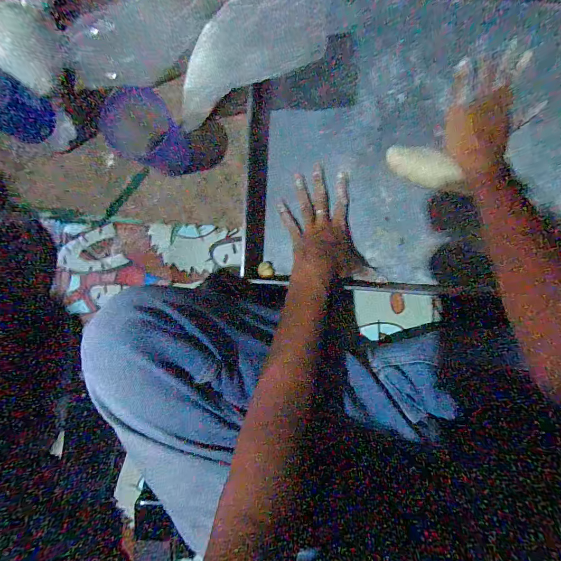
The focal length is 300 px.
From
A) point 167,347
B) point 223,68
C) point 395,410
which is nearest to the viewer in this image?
point 167,347

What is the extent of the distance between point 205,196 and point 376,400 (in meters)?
0.348

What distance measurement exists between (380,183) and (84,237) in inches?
16.95

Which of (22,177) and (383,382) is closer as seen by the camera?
(383,382)

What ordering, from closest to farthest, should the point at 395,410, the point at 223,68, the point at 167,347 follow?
1. the point at 167,347
2. the point at 395,410
3. the point at 223,68

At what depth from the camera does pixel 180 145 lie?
43.1cm

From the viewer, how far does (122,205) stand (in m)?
0.442

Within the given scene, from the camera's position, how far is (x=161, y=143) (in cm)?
43.4

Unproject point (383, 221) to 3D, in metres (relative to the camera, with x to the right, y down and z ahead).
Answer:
(0.148, -0.084, 0.436)

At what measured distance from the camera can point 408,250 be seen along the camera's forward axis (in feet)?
1.429

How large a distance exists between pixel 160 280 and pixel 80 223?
0.146 meters

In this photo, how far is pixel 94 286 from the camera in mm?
435

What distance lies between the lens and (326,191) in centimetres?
42.9

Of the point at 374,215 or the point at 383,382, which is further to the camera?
the point at 374,215

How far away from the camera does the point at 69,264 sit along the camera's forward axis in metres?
0.435

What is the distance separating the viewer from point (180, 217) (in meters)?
0.438

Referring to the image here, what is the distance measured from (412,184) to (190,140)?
0.318 m

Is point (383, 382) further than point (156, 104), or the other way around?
point (156, 104)

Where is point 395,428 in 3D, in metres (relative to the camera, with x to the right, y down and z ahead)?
(0.125, 0.161, 0.332)

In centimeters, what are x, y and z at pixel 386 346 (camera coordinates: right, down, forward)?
(13.3, 8.3, 38.0)

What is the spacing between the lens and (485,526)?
0.266 metres

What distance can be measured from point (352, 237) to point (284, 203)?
0.107 meters

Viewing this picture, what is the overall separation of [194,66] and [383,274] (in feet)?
1.242
